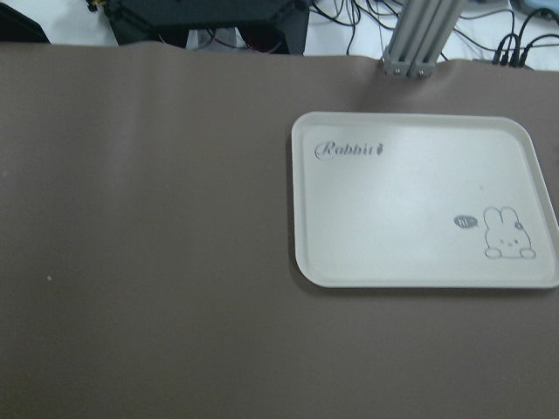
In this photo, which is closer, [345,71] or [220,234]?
[220,234]

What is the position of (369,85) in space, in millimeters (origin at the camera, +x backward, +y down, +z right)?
(-549, -170, 120)

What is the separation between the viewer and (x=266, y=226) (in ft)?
1.512

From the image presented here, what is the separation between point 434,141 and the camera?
0.519 metres

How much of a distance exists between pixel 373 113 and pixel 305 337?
0.300 metres

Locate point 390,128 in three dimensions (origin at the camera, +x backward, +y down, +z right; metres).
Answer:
(-0.524, -0.107, 0.143)

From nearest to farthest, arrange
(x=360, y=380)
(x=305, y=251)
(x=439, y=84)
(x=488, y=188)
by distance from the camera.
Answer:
(x=360, y=380), (x=305, y=251), (x=488, y=188), (x=439, y=84)

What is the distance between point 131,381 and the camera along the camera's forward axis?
387 mm

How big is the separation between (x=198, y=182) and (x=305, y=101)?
18.0 cm

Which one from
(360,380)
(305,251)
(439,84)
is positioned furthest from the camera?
(439,84)

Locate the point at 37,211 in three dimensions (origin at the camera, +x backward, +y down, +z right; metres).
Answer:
(-0.453, 0.000, -0.270)

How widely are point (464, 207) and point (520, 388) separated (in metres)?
0.200

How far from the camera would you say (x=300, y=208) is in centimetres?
47.1

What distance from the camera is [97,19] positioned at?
71.7 cm

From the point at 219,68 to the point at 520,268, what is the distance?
0.447 meters

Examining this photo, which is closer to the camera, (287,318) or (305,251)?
(287,318)

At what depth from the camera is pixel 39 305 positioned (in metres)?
0.411

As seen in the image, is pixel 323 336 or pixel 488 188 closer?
pixel 323 336

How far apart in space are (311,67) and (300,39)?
90 millimetres

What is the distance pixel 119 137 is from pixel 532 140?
20.86 inches

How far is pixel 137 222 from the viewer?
454mm

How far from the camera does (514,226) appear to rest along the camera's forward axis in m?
0.477

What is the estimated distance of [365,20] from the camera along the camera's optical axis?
75.5 centimetres
